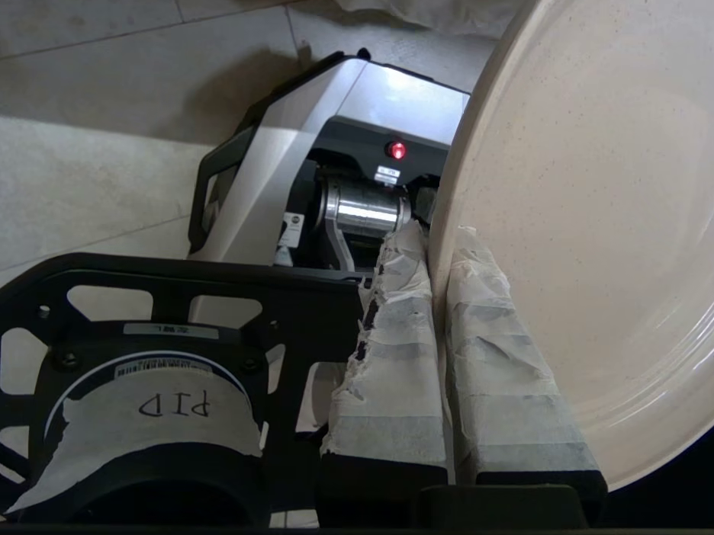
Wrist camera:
<question>From this vantage point, how far off is point (x=67, y=345)? [cm]</question>
<answer>Roughly 20.8 centimetres from the viewpoint.</answer>
<question>From this vantage point, how far off is point (x=4, y=230)? [cm]</question>
<answer>Roughly 94.2 centimetres from the viewpoint.</answer>
<question>From this vantage point, how far off is point (x=5, y=158)? [cm]</question>
<answer>Roughly 89.2 centimetres from the viewpoint.</answer>
<question>From this vantage point, how far off is point (x=383, y=112)? [cm]</question>
<answer>Roughly 78.7 centimetres from the viewpoint.</answer>
